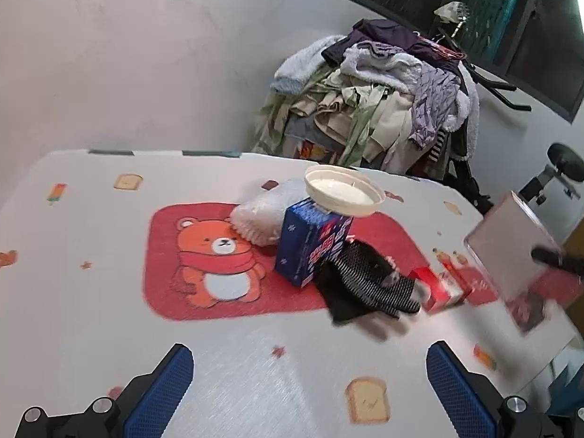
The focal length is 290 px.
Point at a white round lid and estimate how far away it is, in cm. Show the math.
Position in the image: (345, 190)
Edge pixels: (304, 180), (381, 203)
Apparent size = sqrt((381 - 304)^2 + (203 - 180)^2) = 80 px
True size ≈ 8.3 cm
Distance from the camera = focal length * true size / apparent size = 290 * 8.3 / 80 = 30.1 cm
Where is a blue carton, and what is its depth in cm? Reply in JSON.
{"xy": [310, 244], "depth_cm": 27.4}
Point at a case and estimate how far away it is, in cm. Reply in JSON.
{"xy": [510, 249], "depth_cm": 28.9}
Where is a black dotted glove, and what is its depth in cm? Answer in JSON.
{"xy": [366, 287], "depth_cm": 29.6}
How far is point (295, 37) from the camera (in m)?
0.90
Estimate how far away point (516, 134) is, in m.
1.08
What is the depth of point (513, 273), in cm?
28.5
